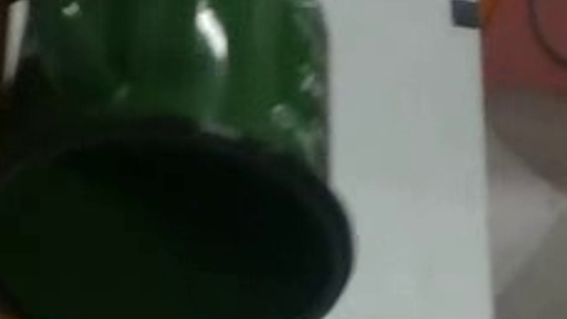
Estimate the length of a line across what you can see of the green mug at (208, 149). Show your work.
Physical size ≈ 7.5 cm
Endpoints: (5, 102), (326, 177)
Size in pixels = √((326 - 5)² + (177 - 102)²) = 330 px
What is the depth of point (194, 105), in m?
0.313
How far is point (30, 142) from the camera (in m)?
0.321
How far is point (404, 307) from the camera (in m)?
0.610
